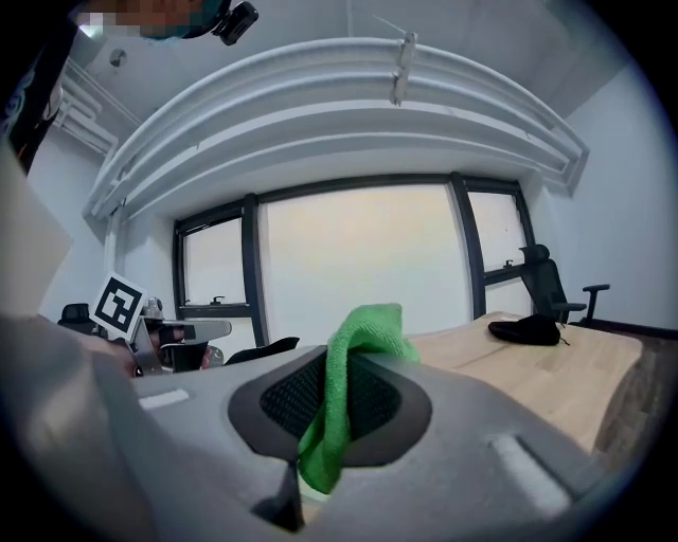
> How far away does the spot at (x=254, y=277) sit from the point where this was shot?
Around 41.5 in.
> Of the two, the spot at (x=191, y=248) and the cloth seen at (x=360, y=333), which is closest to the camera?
The cloth seen at (x=360, y=333).
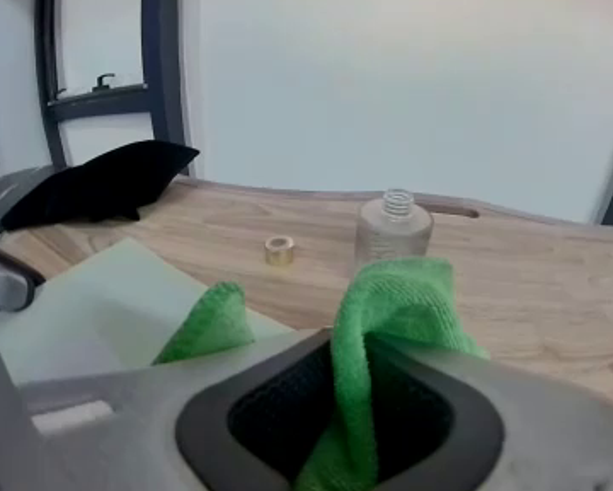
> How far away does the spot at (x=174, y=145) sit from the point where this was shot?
Around 15.3 in.
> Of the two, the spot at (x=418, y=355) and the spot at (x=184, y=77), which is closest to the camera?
The spot at (x=418, y=355).
